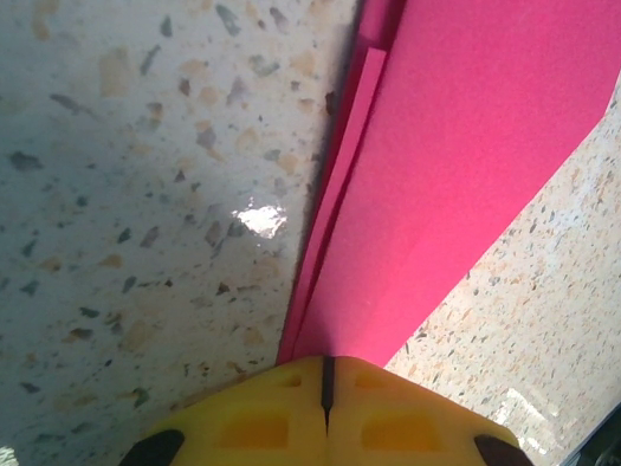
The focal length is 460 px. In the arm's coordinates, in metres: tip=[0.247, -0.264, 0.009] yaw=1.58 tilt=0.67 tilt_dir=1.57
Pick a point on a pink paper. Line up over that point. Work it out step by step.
Pink paper: at (519, 18)
Spot straight below the gripper: (320, 374)
Gap right in the image ~ 0.039 m
Gap up in the image ~ 0.066 m
Image right, in the arm's axes = (cos(yaw), sin(yaw)) = (cos(1.58), sin(1.58)) = (-0.009, 1.000)
Image up, in the arm's axes = (-sin(yaw), cos(yaw)) = (-1.000, -0.009)
Move = gap right * image right + gap up * image up = 0.039 * (-0.009, 1.000) + 0.066 * (-1.000, -0.009) = (-0.066, 0.038) m
Goal = tip + move = (0.247, -0.264) + (-0.066, 0.038) = (0.181, -0.226) m
Length of the move = sqrt((-0.066)**2 + 0.038**2) = 0.076 m
Lined up before the move (within 0.02 m)? 0.076 >= 0.02, so no
